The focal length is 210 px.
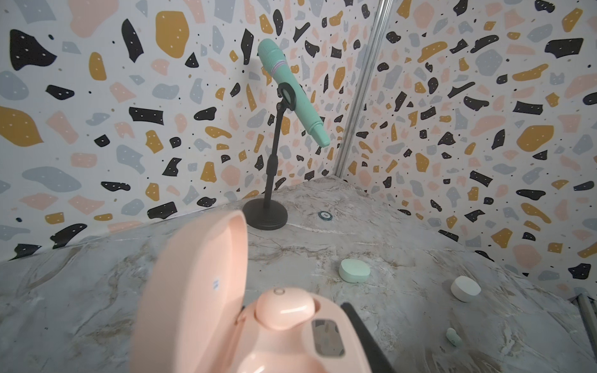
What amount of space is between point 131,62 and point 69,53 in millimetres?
70

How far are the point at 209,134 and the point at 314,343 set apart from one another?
0.49m

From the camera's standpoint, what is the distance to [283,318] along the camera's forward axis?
0.07 m

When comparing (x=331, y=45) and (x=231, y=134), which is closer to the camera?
(x=231, y=134)

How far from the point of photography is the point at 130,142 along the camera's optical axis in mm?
380

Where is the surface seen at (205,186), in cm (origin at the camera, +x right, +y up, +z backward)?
(-23.2, -0.2, -52.4)

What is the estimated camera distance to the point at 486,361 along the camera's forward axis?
330mm

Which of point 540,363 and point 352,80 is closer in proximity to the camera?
point 540,363

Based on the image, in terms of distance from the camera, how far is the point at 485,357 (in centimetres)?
33.5

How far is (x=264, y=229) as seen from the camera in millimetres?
493

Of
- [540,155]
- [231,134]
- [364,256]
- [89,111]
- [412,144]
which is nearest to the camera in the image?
[89,111]

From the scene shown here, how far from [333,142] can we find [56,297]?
0.79 metres

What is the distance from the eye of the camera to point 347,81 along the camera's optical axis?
749mm

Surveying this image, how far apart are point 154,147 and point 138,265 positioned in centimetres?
20.6

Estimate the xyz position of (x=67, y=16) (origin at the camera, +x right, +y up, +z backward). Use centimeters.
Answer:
(-29.9, 20.6, -27.9)

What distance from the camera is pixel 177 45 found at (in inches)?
14.70

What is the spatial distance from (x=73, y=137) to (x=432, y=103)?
0.86 metres

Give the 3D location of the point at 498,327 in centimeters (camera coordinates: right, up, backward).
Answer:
(37.1, -24.4, -39.2)

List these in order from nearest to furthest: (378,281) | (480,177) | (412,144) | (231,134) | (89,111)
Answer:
(89,111)
(378,281)
(231,134)
(480,177)
(412,144)

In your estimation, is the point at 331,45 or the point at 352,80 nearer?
the point at 331,45

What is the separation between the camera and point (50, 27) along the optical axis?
0.27 meters

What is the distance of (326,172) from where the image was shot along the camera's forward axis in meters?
0.90

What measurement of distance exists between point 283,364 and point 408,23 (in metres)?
0.88
